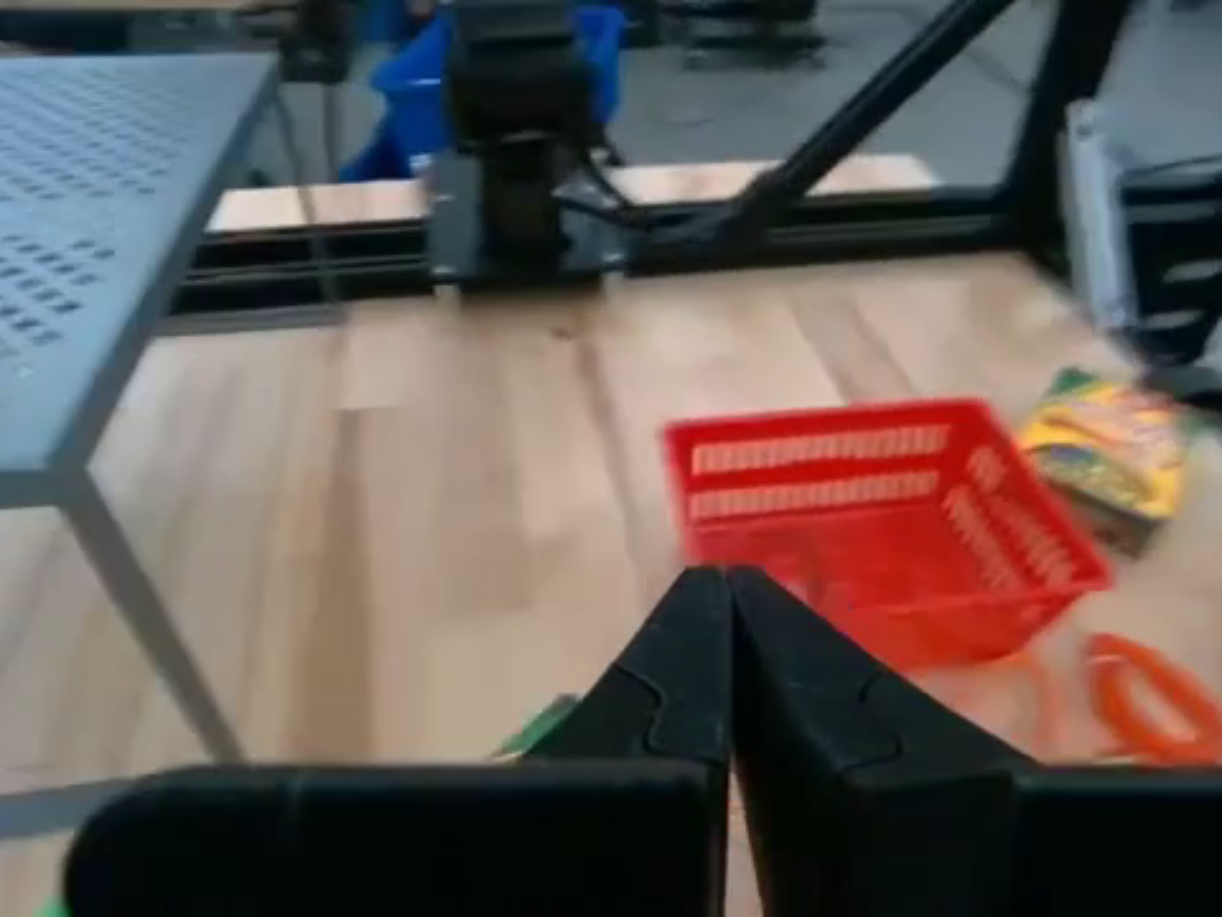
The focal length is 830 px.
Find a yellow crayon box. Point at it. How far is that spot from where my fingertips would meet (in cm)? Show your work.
Where the fingertips would meet: at (727, 610), depth ≈ 11.0 cm
Yellow crayon box: at (1106, 441), depth ≈ 40.4 cm
Ahead = object depth - fingertip depth = 40.4 - 11.0 = 29.4 cm
Right of the fingertips ≈ 21.4 cm
Down from the fingertips ≈ -3.1 cm
Total distance = sqrt(ahead^2 + right^2 + down^2) = sqrt(29.4^2 + 21.4^2 + (-3.1)^2) = 36.5 cm
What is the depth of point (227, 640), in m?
0.34
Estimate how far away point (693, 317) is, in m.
0.53
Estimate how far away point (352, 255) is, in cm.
55.0
